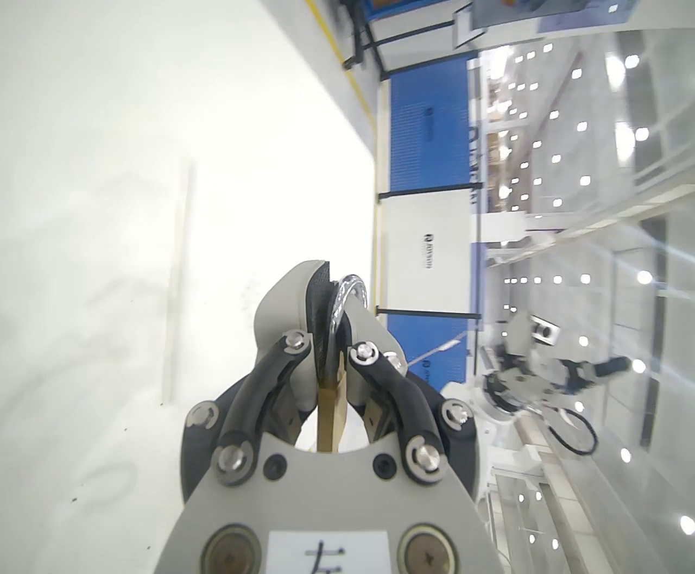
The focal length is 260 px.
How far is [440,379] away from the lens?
3.123 metres

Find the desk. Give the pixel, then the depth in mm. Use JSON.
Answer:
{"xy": [109, 163], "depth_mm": 150}

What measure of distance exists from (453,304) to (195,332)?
3.149 m

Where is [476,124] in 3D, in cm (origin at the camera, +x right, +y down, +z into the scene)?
(148.1, -174.3, 268.3)

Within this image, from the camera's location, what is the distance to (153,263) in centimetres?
18.2

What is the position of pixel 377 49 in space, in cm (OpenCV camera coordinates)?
(41.2, -250.6, 260.7)

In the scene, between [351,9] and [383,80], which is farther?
[383,80]

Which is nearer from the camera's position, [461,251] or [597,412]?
[461,251]

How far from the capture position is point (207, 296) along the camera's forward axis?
0.226m

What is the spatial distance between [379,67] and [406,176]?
130.7cm

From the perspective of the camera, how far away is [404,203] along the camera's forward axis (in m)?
3.079

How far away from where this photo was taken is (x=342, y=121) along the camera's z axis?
459mm

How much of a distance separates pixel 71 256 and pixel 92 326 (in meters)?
0.044

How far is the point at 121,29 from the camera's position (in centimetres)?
14.1

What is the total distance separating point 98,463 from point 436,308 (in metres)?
3.206

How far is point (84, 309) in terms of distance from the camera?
5.77 inches

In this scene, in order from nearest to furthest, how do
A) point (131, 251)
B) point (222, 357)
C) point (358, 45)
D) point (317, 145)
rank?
1. point (131, 251)
2. point (222, 357)
3. point (317, 145)
4. point (358, 45)

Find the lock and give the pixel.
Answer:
(331,418)

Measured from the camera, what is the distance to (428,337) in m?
3.123
